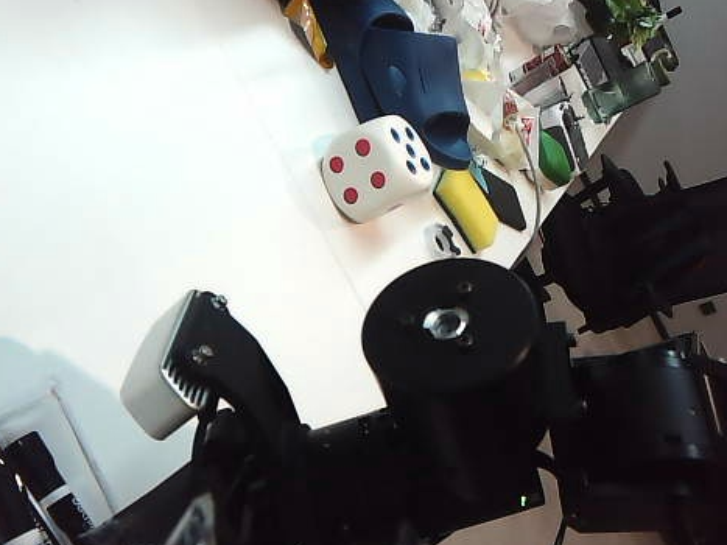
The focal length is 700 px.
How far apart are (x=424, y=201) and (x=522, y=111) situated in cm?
32.8

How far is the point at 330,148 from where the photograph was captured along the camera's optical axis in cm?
68.3

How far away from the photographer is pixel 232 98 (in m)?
0.624

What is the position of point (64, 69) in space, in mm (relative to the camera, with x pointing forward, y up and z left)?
(481, 137, 202)

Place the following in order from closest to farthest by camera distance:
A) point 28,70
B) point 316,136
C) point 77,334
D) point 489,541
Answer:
point 77,334 < point 28,70 < point 316,136 < point 489,541

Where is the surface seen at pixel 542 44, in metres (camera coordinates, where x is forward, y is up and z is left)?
(1.627, 0.526, -0.413)

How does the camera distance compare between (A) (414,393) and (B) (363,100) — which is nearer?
(A) (414,393)

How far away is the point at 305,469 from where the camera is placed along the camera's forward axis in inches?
11.48

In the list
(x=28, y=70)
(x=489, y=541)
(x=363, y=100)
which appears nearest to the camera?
(x=28, y=70)

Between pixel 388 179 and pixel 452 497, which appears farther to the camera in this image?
pixel 388 179

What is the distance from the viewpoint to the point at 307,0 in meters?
0.760

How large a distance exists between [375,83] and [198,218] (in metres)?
0.340

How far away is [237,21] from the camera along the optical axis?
2.230 feet

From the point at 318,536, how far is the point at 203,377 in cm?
8.1

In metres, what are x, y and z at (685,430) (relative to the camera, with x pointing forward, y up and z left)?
(0.265, -0.059, -0.121)

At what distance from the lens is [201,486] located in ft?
0.992

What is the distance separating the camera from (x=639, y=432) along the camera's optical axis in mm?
271

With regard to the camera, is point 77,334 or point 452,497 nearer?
point 452,497

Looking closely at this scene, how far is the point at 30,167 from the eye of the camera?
0.430m

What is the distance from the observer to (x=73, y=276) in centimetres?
42.5

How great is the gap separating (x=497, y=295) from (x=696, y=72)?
362.5 cm

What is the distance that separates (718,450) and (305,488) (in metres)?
0.157

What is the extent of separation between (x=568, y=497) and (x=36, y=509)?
0.243 m
